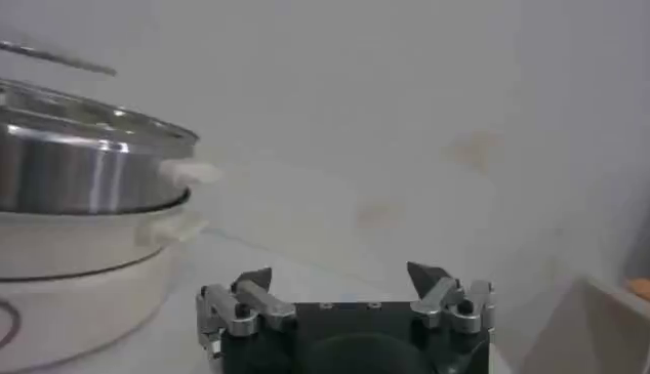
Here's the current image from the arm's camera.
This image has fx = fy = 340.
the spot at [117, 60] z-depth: 70.3 cm
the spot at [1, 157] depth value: 23.9 cm
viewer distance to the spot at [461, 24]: 62.0 cm
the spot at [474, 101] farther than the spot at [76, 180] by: 36.7 cm
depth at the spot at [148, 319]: 40.4 cm
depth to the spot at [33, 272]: 27.0 cm
